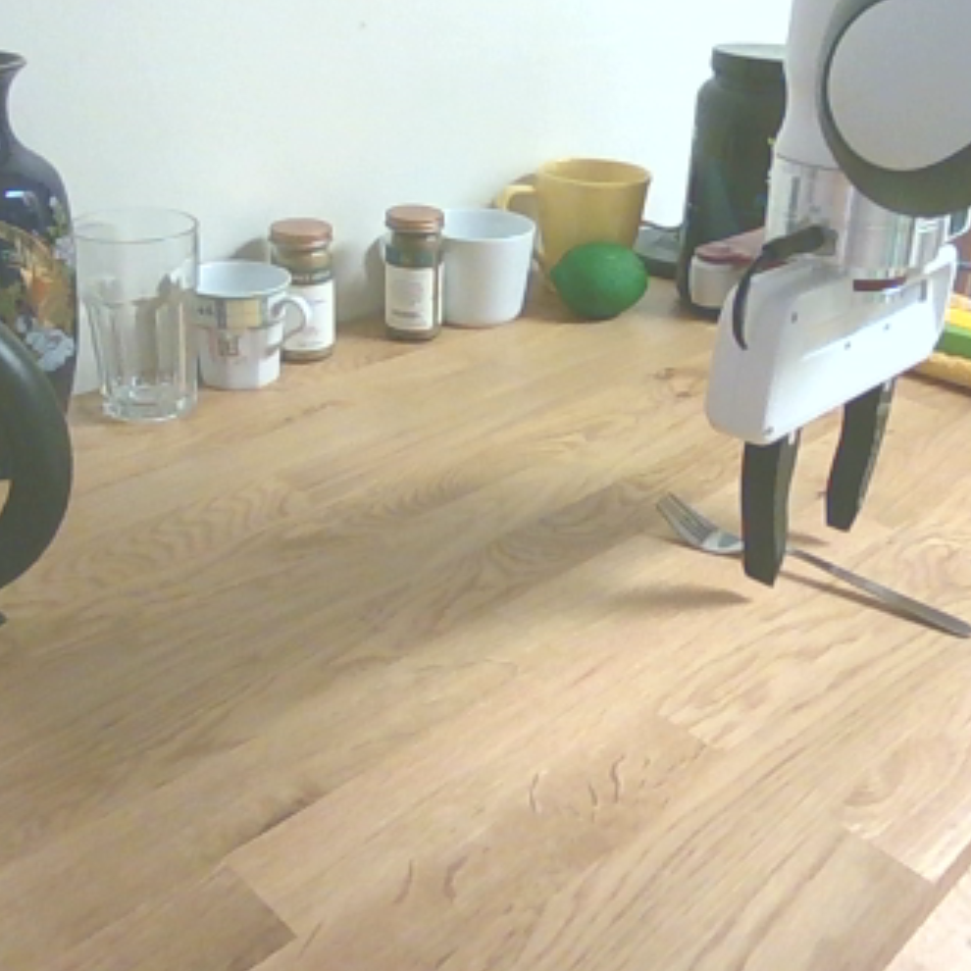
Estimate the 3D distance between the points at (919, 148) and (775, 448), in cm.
20.1
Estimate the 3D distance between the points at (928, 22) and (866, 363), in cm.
23.5
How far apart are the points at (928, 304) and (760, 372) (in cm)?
17.0
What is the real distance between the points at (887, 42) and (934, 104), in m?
0.03
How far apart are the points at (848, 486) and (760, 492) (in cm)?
10.0
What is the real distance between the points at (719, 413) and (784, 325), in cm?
5.4
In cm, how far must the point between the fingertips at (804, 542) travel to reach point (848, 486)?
4.6
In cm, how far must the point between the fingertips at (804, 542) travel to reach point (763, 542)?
5.4
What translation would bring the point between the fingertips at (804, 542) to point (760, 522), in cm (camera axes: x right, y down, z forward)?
-3.6, -1.6, -4.7
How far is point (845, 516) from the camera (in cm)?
68.1
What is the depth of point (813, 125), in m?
0.55
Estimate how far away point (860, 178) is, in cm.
45.2
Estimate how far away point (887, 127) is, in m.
0.42
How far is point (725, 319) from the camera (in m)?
0.54
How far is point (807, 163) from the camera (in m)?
0.56
